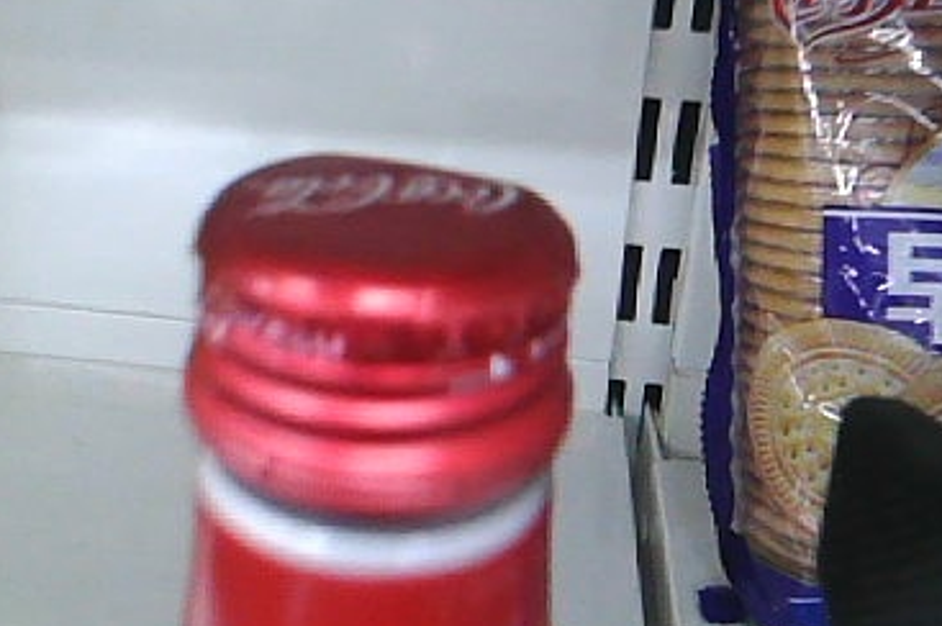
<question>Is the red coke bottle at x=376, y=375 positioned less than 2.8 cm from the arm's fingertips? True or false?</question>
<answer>false</answer>
